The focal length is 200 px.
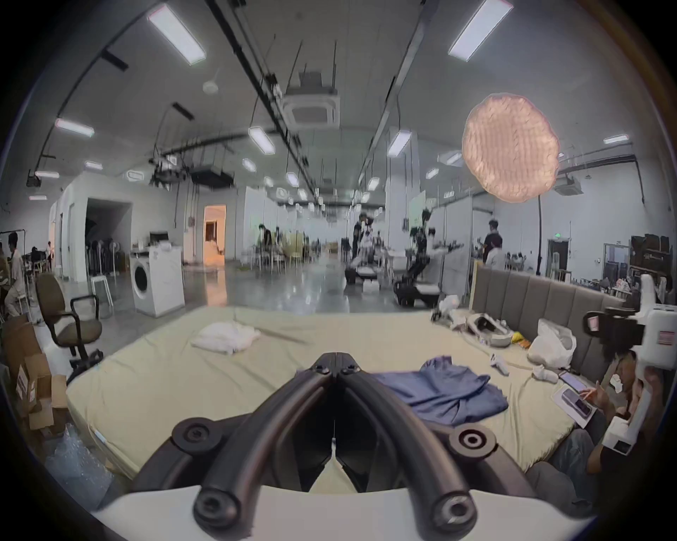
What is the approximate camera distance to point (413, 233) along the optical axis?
298.0 centimetres

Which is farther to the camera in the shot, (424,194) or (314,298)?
(424,194)

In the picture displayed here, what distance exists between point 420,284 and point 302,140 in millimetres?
7039

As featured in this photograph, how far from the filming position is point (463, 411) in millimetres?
408

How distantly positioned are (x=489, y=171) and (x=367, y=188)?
22.428 feet

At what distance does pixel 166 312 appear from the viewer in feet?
6.273

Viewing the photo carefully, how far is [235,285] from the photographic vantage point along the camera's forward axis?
381.0 cm

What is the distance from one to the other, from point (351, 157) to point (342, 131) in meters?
1.626

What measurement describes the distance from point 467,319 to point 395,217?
5.562 meters

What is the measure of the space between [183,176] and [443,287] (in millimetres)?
8819

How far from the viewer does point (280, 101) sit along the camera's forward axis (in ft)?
7.789

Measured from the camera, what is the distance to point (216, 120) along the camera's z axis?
4453 mm

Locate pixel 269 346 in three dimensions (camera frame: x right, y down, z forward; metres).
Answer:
(-0.294, 0.321, 0.780)

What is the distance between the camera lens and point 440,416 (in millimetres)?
408

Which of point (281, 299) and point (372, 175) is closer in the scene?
point (281, 299)

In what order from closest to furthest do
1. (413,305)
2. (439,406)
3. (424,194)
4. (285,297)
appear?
(439,406), (413,305), (285,297), (424,194)

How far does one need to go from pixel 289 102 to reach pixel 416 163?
498.3 cm

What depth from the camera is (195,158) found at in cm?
543.8

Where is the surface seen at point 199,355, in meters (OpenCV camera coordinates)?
(-0.553, 0.334, 0.621)

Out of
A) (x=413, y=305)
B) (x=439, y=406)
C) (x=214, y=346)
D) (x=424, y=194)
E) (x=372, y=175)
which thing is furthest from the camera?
(x=372, y=175)

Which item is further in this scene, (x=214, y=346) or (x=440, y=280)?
(x=440, y=280)

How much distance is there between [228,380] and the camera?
523mm

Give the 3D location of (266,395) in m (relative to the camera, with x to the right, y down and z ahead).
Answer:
(-0.212, 0.364, 0.489)
